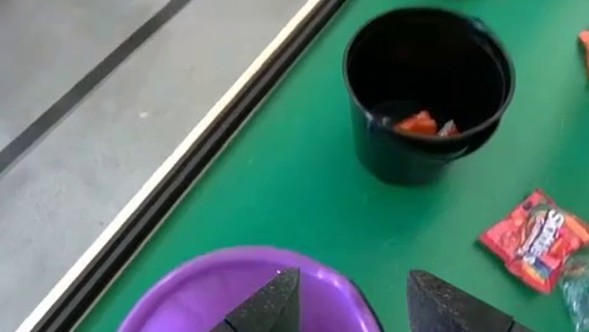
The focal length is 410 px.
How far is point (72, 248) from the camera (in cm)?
129.4
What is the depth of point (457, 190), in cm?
42.6
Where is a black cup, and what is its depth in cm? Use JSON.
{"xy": [428, 60], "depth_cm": 41.6}
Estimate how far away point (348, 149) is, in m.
0.448
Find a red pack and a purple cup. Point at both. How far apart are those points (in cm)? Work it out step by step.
Red pack: at (539, 235), depth ≈ 39.0 cm
Purple cup: at (219, 291), depth ≈ 28.6 cm
Difference in the image plane ≈ 28.4 cm
Depth difference = 39.0 − 28.6 = 10.4 cm
Straight-line distance = √(difference in the image plane² + depth difference²) = √(28.4² + 10.4²) = 30.2 cm
